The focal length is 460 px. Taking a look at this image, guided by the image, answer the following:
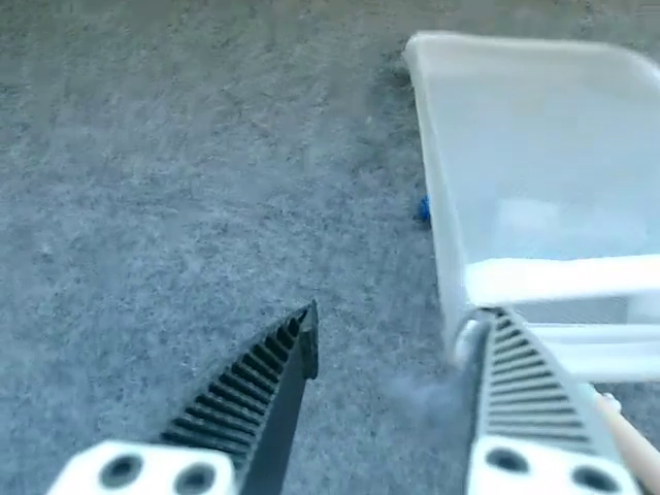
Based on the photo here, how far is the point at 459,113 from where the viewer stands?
0.269m

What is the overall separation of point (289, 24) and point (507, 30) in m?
0.152

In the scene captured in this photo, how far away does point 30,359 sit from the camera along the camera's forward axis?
21.7 cm

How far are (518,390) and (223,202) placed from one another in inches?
7.86

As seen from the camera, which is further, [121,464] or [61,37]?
[61,37]

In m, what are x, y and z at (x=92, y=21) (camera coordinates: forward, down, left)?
(0.355, -0.172, 0.179)

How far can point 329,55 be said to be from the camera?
0.318 metres

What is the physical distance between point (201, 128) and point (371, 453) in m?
0.209

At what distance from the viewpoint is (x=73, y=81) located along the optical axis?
1.047 feet

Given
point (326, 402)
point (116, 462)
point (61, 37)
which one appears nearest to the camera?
point (116, 462)

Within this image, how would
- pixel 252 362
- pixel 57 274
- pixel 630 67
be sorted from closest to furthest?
pixel 252 362
pixel 57 274
pixel 630 67

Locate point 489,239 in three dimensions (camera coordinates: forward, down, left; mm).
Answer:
(224, -4, -77)

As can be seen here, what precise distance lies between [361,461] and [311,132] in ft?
0.600

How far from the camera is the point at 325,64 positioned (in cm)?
31.3

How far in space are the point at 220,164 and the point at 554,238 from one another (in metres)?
0.184

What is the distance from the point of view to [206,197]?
0.860 feet

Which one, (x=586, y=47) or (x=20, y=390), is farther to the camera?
(x=586, y=47)

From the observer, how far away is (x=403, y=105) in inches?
11.35

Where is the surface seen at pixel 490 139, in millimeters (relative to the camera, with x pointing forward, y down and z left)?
(259, -60, -90)

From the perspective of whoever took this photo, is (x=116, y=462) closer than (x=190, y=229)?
Yes

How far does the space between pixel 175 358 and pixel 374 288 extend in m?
0.098

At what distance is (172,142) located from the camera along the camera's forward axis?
0.284 meters

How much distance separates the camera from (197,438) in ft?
0.277
